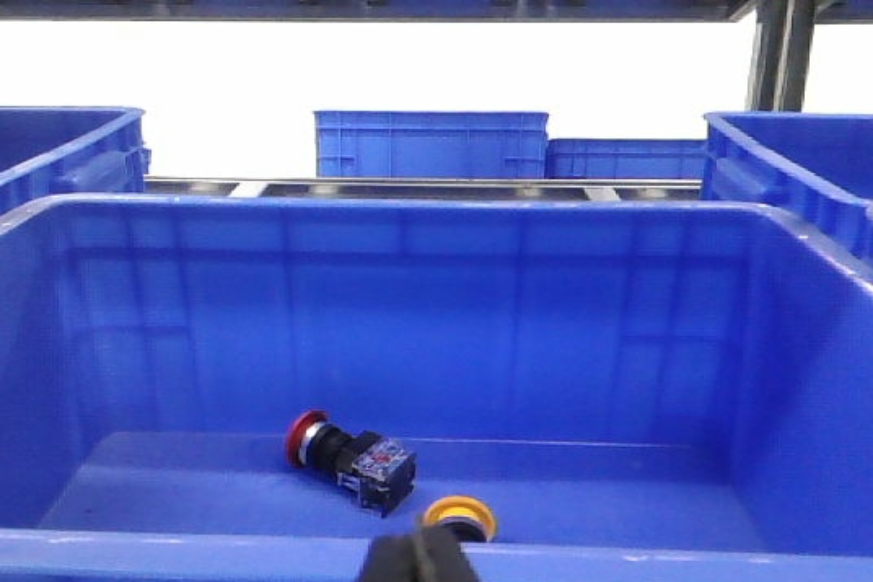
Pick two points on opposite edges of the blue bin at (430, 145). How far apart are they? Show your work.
Physical size ≈ 41.4 cm
Opposite edges: (318, 144), (544, 146)
Size in pixels = √((544 − 318)² + (146 − 144)²) = 226 px
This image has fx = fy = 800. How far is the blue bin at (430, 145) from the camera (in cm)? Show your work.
Distance from the camera = focal length × physical size ÷ size in pixels = 800 × 41.4 ÷ 226 = 146.5 cm
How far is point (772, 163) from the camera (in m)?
0.58
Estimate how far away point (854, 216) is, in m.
0.47
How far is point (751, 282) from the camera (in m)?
0.46
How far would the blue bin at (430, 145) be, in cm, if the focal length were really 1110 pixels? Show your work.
Distance from the camera = focal length × physical size ÷ size in pixels = 1110 × 41.4 ÷ 226 = 203.3 cm
